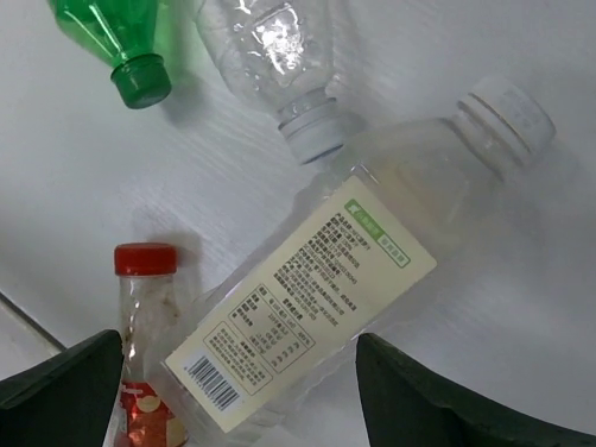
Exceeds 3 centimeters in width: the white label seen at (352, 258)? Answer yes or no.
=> Yes.
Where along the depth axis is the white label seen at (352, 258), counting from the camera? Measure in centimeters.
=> Around 19.8 centimeters.
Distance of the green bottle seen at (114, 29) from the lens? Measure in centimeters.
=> Around 25.3 centimeters.
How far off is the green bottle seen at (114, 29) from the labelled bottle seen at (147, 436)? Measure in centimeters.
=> Around 24.5 centimeters.
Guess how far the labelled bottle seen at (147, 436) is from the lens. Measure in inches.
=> Around 12.0 inches.
